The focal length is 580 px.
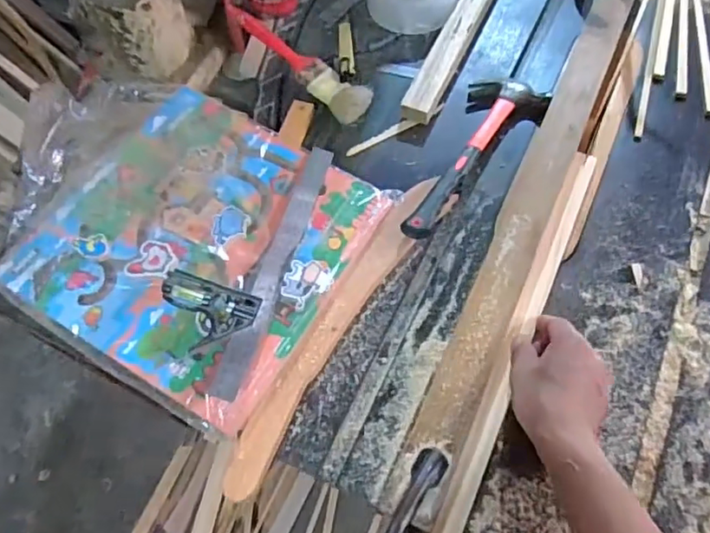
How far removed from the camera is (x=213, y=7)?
858 mm

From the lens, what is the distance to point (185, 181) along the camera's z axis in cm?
64.9

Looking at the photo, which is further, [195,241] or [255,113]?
[255,113]

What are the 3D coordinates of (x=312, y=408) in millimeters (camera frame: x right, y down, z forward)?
(-40, 138, 579)

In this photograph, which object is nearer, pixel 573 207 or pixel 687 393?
pixel 687 393

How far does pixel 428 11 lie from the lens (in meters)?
0.795

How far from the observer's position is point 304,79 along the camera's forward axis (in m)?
0.729

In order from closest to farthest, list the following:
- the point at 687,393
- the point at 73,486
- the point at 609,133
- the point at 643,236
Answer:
the point at 687,393 < the point at 643,236 < the point at 609,133 < the point at 73,486

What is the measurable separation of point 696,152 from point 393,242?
38.6cm

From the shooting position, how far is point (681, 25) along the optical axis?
2.479ft

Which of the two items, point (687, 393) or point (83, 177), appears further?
point (83, 177)

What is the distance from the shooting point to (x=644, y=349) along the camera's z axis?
0.569m

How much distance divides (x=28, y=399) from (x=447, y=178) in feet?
4.161

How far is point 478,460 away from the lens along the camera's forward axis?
536mm

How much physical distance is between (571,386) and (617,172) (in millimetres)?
311

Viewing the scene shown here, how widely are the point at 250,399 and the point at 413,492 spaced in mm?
176

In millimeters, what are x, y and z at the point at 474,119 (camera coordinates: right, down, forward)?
(151, -185, 714)

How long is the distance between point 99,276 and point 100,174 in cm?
12.9

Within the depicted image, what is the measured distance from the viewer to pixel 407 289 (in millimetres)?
629

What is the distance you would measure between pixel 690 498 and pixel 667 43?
570 millimetres

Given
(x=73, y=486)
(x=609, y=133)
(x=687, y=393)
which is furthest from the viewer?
(x=73, y=486)

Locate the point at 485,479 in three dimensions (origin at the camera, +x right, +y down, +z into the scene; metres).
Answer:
(0.120, 0.194, 0.534)

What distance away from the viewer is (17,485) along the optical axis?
4.704 feet
